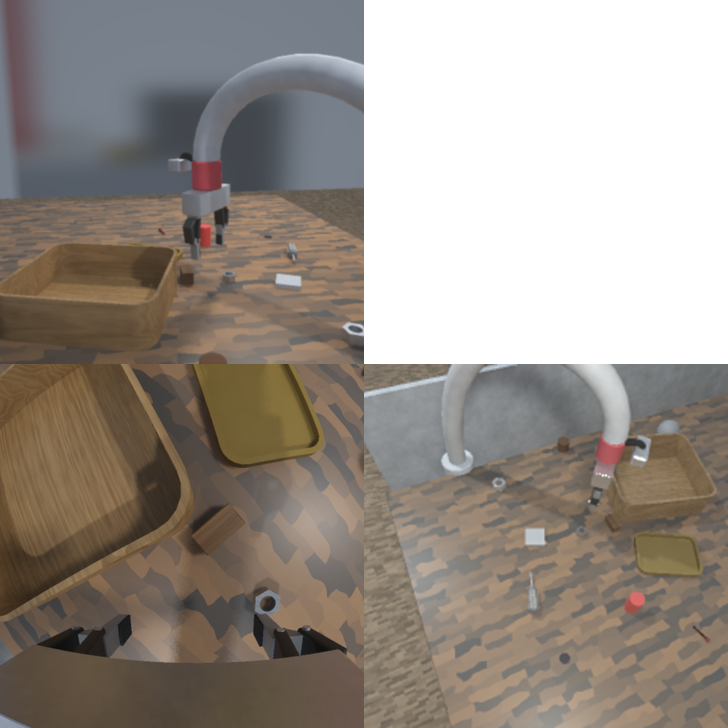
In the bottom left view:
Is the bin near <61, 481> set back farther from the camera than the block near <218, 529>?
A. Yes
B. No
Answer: A. Yes
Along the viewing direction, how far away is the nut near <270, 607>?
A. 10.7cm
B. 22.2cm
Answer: B. 22.2cm
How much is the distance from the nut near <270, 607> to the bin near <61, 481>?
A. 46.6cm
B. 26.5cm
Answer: B. 26.5cm
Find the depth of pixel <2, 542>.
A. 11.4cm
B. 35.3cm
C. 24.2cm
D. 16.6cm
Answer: C. 24.2cm
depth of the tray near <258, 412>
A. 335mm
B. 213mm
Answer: B. 213mm
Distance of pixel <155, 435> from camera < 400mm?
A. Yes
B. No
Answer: A. Yes
